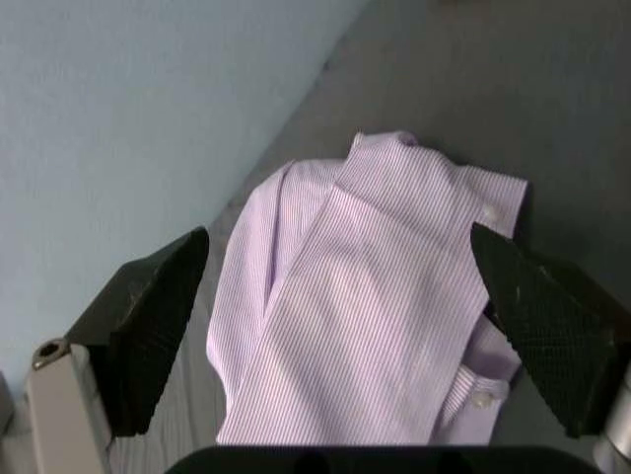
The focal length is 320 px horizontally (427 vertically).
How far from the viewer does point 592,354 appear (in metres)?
0.08

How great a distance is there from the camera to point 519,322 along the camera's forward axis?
99 millimetres

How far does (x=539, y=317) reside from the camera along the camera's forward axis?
9.2cm

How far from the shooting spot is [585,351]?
0.08 meters

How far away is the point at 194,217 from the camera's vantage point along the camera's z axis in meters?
0.63

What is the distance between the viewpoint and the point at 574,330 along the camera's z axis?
0.262ft
